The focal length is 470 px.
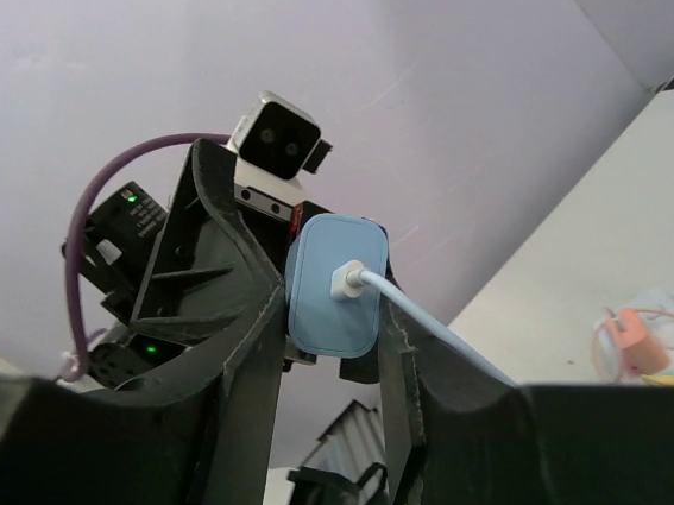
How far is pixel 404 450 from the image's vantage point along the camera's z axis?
0.078 meters

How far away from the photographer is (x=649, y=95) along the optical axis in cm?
79.2

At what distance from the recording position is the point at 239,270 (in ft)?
0.599

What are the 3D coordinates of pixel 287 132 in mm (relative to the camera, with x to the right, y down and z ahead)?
(-31, -74, 288)

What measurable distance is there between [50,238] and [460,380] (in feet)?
2.407

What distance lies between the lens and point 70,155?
65.9cm

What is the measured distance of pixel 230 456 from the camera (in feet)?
0.275

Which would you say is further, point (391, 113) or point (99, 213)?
point (391, 113)

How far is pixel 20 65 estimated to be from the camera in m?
0.628

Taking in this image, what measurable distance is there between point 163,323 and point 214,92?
55.7 cm

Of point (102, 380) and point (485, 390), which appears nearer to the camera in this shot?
point (485, 390)

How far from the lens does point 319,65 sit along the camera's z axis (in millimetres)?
696

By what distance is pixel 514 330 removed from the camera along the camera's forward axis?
2.037ft

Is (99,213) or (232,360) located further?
(99,213)

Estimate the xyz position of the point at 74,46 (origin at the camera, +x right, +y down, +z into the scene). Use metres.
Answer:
(-0.356, -0.279, 0.635)

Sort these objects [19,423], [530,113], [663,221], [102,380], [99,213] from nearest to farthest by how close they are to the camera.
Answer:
[19,423] < [99,213] < [102,380] < [663,221] < [530,113]

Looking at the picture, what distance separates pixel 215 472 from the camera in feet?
0.245

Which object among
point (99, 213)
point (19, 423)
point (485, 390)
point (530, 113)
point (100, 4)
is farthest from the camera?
point (530, 113)

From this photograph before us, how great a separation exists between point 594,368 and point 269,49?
1.950ft

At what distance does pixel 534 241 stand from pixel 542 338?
20.8cm

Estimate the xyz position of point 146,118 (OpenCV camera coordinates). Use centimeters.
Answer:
(-27.0, -19.1, 66.6)

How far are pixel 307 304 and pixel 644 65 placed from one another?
2.868 ft

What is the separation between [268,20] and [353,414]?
0.641 metres
